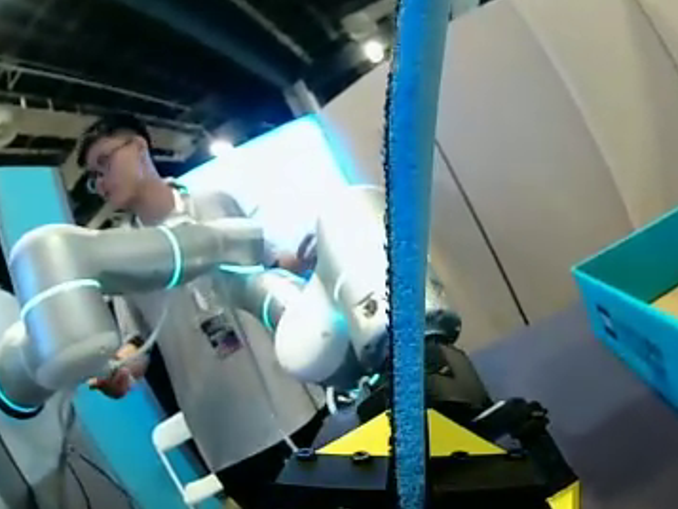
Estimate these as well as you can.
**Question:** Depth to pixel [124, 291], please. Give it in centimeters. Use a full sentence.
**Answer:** The depth of pixel [124, 291] is 51 cm.

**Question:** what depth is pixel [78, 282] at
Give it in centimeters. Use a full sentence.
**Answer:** The camera sees pixel [78, 282] at a depth of 41 cm.

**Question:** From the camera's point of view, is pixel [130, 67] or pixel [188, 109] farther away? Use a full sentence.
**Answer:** Comparing how far pixel [188, 109] and pixel [130, 67] are from the camera, the farther is pixel [188, 109].

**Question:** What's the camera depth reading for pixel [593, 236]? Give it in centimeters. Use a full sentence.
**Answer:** The z-distance from the camera to pixel [593, 236] is 155 cm.

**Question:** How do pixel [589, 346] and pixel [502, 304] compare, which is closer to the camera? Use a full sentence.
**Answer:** Between pixel [589, 346] and pixel [502, 304], the one that comes first in depth is pixel [589, 346].

